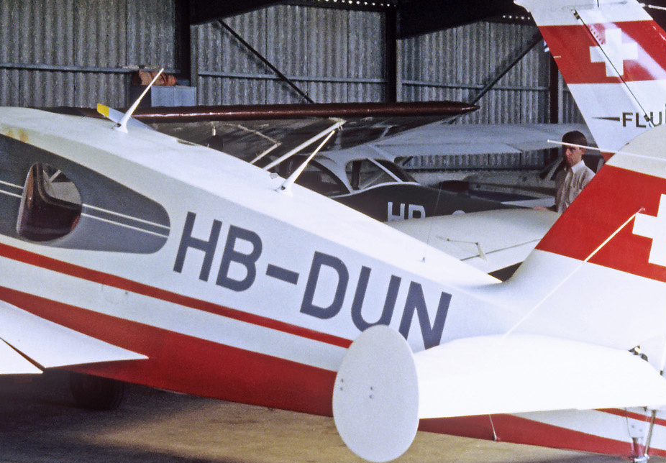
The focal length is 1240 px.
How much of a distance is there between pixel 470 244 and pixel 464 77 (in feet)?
59.2

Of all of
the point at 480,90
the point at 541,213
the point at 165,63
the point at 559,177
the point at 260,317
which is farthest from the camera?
the point at 480,90

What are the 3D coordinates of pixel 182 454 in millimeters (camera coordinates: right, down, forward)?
(-860, 1277, 7022)

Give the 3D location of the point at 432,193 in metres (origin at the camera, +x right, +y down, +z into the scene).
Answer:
(1.10, -0.42, 14.00)

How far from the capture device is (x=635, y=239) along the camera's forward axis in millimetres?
5331

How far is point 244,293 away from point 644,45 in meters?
6.75

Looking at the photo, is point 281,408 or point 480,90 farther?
point 480,90

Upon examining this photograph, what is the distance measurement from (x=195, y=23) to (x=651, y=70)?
1238cm

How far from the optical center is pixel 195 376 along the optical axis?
621 cm

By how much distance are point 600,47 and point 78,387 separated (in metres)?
5.85

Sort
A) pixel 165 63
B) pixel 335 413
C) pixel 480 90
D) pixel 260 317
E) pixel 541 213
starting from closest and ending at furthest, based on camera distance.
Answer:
pixel 335 413, pixel 260 317, pixel 541 213, pixel 165 63, pixel 480 90

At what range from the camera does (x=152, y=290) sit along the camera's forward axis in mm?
6283

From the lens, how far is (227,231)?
604cm

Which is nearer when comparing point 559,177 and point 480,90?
point 559,177

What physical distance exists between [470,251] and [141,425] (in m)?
3.60

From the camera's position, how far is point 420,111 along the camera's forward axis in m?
12.2

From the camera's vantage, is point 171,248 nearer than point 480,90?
Yes

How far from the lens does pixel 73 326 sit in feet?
21.6

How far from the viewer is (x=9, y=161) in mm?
6876

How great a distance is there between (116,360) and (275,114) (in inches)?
221

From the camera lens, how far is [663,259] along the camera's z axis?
5.25 meters

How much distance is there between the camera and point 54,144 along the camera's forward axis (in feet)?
22.2

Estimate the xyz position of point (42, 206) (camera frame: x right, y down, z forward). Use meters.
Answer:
(-1.60, -0.14, 6.77)
